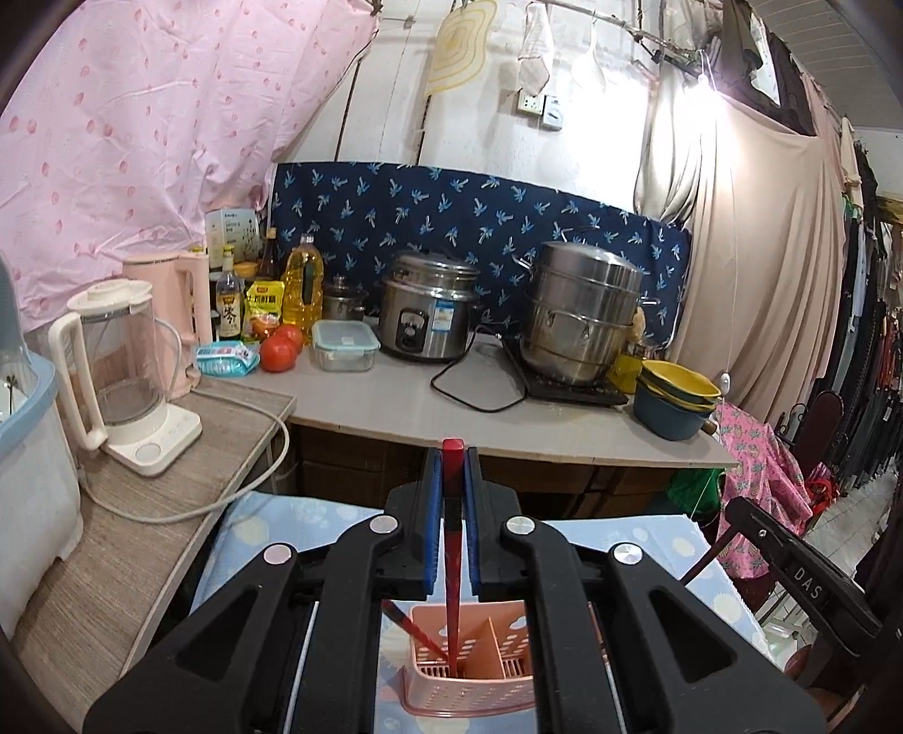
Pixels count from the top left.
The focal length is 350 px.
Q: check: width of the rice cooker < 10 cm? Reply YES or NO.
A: NO
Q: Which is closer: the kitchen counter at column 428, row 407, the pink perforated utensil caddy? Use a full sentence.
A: Checking the kitchen counter against the pink perforated utensil caddy, the one with less depth is the pink perforated utensil caddy.
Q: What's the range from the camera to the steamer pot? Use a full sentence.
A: The depth at the steamer pot is 73.8 cm.
